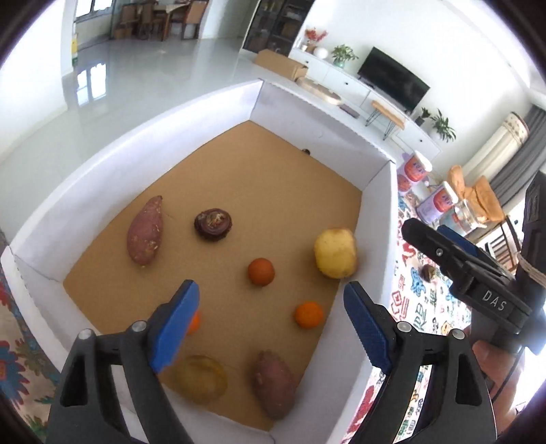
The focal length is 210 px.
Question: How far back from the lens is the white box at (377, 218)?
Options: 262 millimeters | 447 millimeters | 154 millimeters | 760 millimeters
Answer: 262 millimeters

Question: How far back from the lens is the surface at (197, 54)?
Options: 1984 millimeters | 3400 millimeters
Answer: 1984 millimeters

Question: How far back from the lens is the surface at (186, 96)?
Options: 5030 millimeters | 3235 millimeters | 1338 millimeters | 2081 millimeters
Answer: 1338 millimeters

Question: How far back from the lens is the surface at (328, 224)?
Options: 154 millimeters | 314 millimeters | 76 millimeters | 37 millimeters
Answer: 314 millimeters

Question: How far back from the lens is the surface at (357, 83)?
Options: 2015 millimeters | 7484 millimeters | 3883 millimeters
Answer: 2015 millimeters

